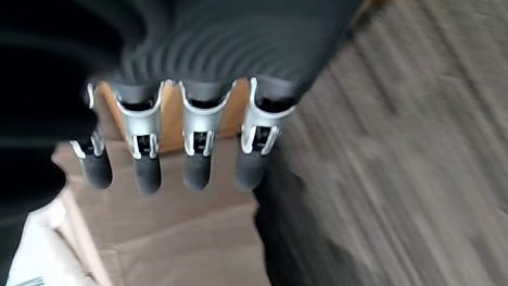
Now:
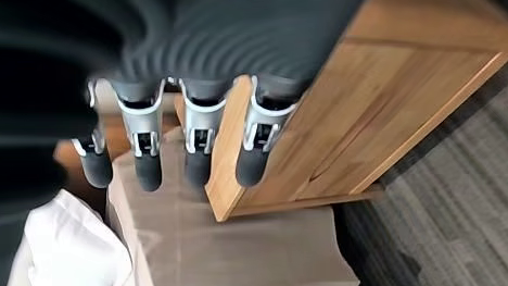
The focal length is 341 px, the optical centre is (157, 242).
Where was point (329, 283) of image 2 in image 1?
[233, 208]
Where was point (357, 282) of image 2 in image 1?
[257, 204]
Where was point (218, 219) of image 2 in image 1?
hidden
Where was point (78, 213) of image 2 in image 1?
hidden
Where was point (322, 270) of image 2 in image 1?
[229, 196]
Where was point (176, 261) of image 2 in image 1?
[105, 203]
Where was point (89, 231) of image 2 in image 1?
hidden
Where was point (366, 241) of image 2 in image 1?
[267, 165]
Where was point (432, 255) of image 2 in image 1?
[313, 175]
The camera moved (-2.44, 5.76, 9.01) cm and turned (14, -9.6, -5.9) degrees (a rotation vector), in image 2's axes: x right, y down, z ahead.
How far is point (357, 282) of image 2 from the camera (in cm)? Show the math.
Match in image 1: (257, 204)
Lens distortion: small
Without the rotation = (257, 204) rotated by (-14, 9.6, 5.9) degrees = (323, 303)
Shift in x = 323 - 357 = -34 px
Pixels from centre = 323 - 157 = 166 px
Depth = (focal length * move right - pixels from centre * move ahead) / shift = (341 * (-2.44) - 166 * 9.01) / (-34) = (-832.04 - 1495.66) / (-34) = -2327.7 / (-34) = 68.5 cm
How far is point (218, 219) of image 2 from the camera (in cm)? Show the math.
Match in image 1: hidden, so can't triangulate
Depth by eye ≈ 67.7 cm
